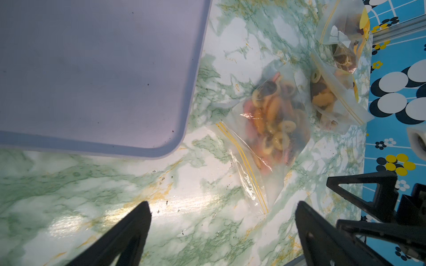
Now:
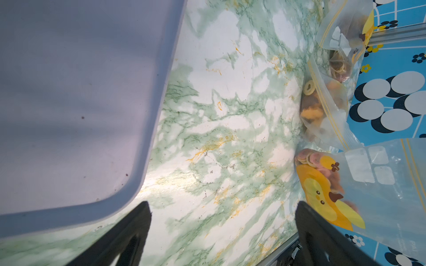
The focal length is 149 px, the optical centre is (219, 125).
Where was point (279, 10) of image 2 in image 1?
[277, 16]
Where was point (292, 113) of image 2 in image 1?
[304, 101]
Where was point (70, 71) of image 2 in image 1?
[142, 55]
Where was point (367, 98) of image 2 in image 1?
[385, 93]
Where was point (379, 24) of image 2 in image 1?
[380, 23]
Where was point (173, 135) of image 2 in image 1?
[203, 106]
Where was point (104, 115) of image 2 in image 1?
[159, 85]
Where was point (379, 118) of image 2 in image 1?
[403, 110]
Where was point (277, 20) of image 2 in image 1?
[277, 23]
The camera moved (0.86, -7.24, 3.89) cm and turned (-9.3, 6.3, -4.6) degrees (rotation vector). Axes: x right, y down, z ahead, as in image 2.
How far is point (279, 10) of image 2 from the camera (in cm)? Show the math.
Same point in image 1: (277, 16)
Lens distortion: small, but non-square pixels can throw off triangulation
Estimated depth ≈ 23.4 cm
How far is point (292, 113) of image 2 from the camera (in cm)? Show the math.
Same point in image 1: (304, 101)
Lens distortion: small
With the camera's turn undone = (304, 101) rotated by (9.3, -6.3, 4.6) degrees = (289, 84)
Shift in y = 84 - 113 = -29 px
Pixels from centre = 84 - 125 = -41 px
Depth = (focal length × move down - pixels from centre × move ahead) / shift = (149 × (-7.24) - (-41) × 3.89) / (-29) = (-1078.76 - (-159.49)) / (-29) = -919.27 / (-29) = 31.7 cm
